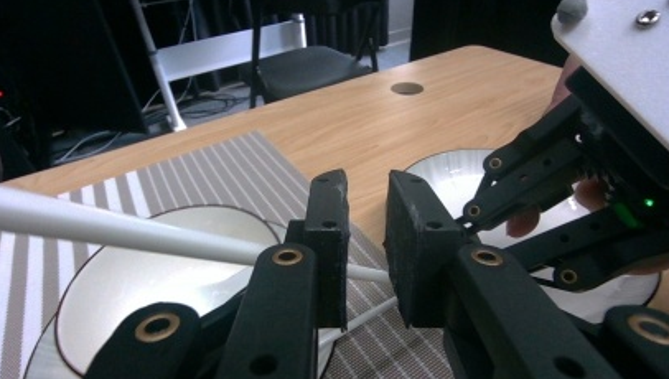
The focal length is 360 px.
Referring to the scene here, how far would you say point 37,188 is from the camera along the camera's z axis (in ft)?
1.270

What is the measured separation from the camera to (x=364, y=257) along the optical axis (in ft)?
0.942

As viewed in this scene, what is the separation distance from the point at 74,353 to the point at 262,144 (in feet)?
1.012

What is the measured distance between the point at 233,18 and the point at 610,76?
7.002 ft

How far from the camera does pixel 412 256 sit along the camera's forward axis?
3.00 inches

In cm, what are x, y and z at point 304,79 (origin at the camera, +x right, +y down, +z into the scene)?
(-9.3, -33.5, 109.1)

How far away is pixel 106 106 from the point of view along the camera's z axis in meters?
1.507

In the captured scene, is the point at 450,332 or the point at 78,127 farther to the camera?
the point at 78,127

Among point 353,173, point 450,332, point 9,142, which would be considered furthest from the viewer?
point 9,142

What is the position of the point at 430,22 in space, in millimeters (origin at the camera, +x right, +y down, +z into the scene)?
(394, -684, 1457)

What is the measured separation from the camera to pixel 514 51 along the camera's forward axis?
1461 millimetres

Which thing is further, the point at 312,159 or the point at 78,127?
the point at 78,127

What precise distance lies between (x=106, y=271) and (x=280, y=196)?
175 mm

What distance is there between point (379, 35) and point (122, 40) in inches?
64.21

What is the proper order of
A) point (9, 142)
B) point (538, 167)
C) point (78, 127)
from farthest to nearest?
point (78, 127), point (9, 142), point (538, 167)

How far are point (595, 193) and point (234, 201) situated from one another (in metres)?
0.288

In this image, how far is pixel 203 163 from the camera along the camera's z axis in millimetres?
410

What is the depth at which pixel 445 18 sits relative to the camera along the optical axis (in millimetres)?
1434

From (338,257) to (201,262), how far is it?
0.616ft

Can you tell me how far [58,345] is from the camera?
6.32 inches

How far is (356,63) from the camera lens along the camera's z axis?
118.7cm

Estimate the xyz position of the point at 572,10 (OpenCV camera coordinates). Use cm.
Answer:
(6.0, -4.5, 8.9)

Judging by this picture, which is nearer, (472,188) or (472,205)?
(472,205)
